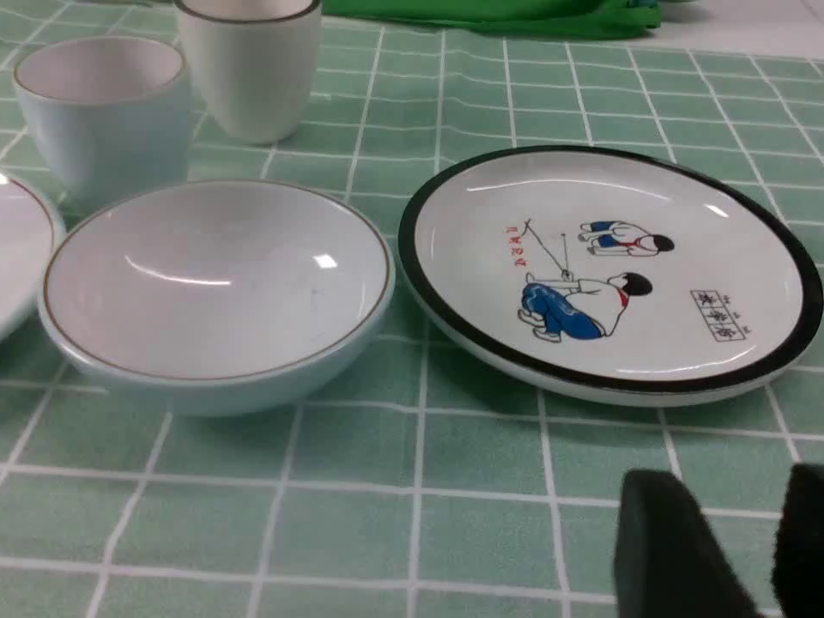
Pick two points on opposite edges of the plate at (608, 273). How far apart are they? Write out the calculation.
Physical size ≈ 19.2 cm
Opposite edges: (398, 241), (821, 311)
Size in pixels = √((821 - 398)² + (311 - 241)²) = 429 px
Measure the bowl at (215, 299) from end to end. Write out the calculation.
Physical size ≈ 12.5 cm
Opposite edges: (39, 298), (390, 298)
Size in pixels = 390 - 39 = 351 px
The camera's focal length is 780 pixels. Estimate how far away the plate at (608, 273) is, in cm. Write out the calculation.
Depth = focal length × physical size / size in pixels = 780 × 19.2 / 429 = 34.9 cm
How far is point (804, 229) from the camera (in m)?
0.44
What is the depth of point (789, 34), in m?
0.67
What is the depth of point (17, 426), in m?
0.29
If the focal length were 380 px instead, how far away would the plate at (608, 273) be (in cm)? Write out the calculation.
Depth = focal length × physical size / size in pixels = 380 × 19.2 / 429 = 17.0 cm
